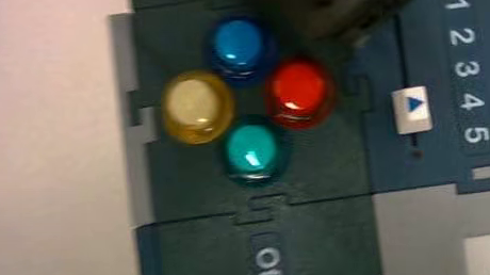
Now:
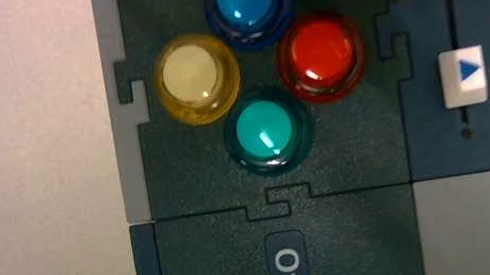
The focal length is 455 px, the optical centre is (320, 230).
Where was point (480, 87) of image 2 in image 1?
[425, 118]
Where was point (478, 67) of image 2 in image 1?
[422, 103]
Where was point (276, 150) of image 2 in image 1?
[260, 166]
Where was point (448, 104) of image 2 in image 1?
[400, 131]
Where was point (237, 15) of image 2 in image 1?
[230, 57]
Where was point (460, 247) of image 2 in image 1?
[412, 248]
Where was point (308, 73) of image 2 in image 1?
[288, 104]
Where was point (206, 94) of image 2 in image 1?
[204, 119]
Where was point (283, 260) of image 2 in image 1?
[264, 258]
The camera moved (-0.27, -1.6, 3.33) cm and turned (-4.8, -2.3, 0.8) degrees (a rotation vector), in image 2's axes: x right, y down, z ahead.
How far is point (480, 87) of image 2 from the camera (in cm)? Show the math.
In image 1: (425, 118)
Lens distortion: small
Without the rotation = (425, 118) rotated by (4.8, 2.3, -0.8) degrees = (445, 74)
Parallax in x = 445 − 480 = -35 px
Pixels from centre = 445 − 320 = 125 px
Depth = (focal length × move right − pixels from centre × move ahead) ÷ parallax = (455 × (-0.27) − 125 × 3.33) ÷ (-35) = (-122.85 − 416.25) ÷ (-35) = -539.1 ÷ (-35) = 15.4 cm
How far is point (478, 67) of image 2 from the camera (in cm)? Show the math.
In image 1: (422, 103)
Lens distortion: small
Without the rotation = (422, 103) rotated by (4.8, 2.3, -0.8) degrees = (442, 58)
Parallax in x = 442 − 478 = -36 px
Pixels from centre = 442 − 320 = 122 px
Depth = (focal length × move right − pixels from centre × move ahead) ÷ parallax = (455 × (-0.27) − 122 × 3.33) ÷ (-36) = (-122.85 − 406.26) ÷ (-36) = -529.11 ÷ (-36) = 14.7 cm
